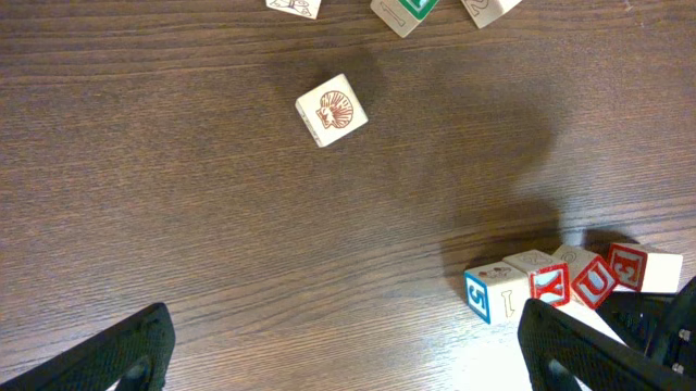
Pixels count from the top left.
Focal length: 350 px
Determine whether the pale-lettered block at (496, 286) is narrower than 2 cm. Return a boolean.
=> false
